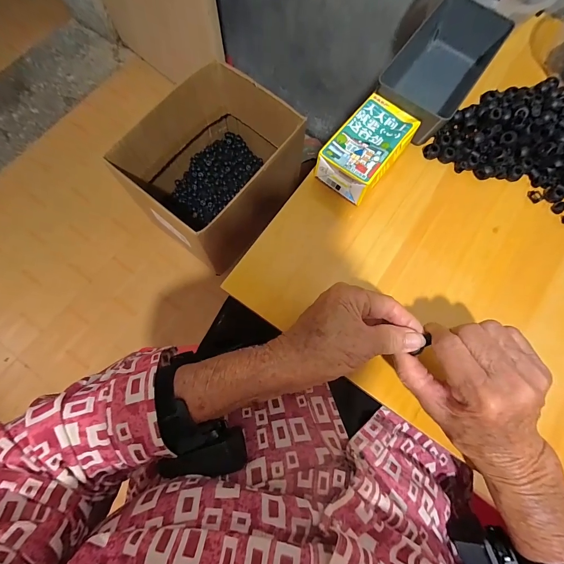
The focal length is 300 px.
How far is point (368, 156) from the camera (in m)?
0.314
